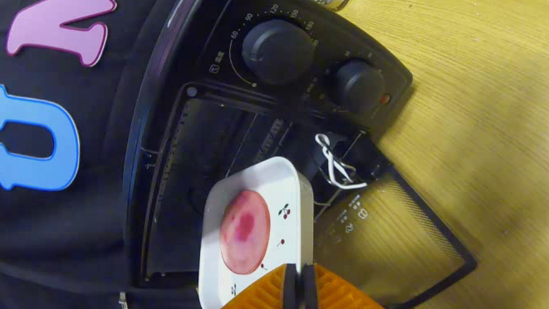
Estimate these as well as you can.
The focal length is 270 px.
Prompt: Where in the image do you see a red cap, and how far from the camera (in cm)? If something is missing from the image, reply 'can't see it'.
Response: can't see it

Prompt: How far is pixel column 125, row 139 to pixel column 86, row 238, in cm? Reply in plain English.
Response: 43.5 centimetres or so.

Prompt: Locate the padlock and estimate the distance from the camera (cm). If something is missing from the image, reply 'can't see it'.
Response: can't see it

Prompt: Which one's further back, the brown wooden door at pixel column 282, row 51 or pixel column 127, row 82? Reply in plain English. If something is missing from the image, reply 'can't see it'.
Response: can't see it

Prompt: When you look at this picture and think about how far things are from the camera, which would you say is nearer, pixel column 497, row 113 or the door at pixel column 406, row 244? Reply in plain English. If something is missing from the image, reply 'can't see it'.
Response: Pixel column 497, row 113 is nearer the lens.

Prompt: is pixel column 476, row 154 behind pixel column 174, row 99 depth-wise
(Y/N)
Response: Y

